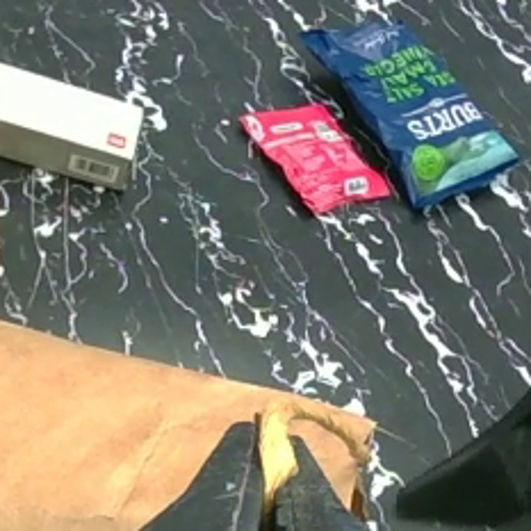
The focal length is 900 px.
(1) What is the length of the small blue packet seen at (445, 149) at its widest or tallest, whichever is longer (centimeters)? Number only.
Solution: 17.3
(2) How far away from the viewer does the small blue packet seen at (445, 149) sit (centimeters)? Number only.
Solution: 73.3
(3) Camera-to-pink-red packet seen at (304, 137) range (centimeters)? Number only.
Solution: 70.9
